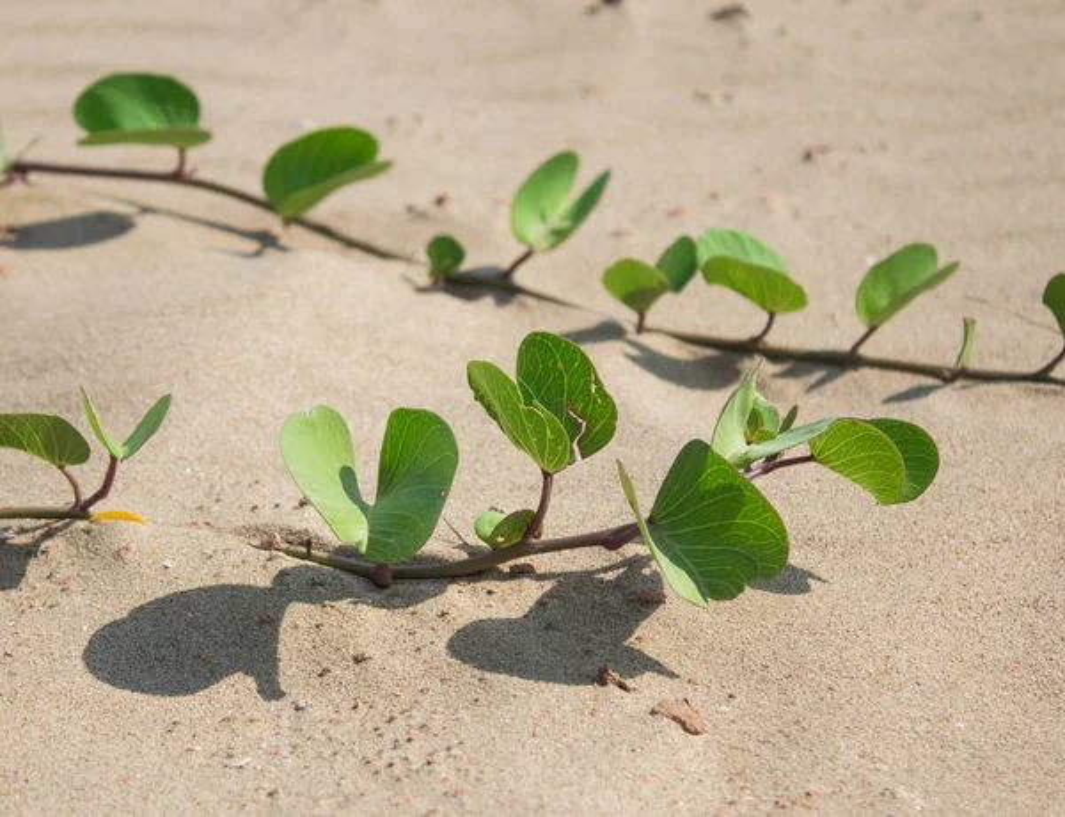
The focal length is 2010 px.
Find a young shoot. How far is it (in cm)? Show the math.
Position in the image: (572, 428)
Edge pixels: (295, 476), (934, 471)
Apparent size = √((934 − 295)² + (476 − 471)²) = 639 px
Real size ≈ 22.3 cm
Distance from the camera = focal length × real size ÷ apparent size = 2010 × 22.3 ÷ 639 = 70.1 cm
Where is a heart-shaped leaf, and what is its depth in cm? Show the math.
Position in the image: (710, 528)
Edge pixels: (620, 464), (755, 579)
Apparent size = √((755 − 620)² + (579 − 464)²) = 177 px
Real size ≈ 6.1 cm
Distance from the camera = focal length × real size ÷ apparent size = 2010 × 6.1 ÷ 177 = 69.3 cm
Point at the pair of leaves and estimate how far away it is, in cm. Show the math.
Position in the image: (398, 478)
Edge pixels: (281, 444), (442, 503)
Apparent size = √((442 − 281)² + (503 − 444)²) = 171 px
Real size ≈ 6.0 cm
Distance from the camera = focal length × real size ÷ apparent size = 2010 × 6.0 ÷ 171 = 70.5 cm
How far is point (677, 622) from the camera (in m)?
0.73
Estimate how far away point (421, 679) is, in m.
0.69
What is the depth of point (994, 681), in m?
0.71
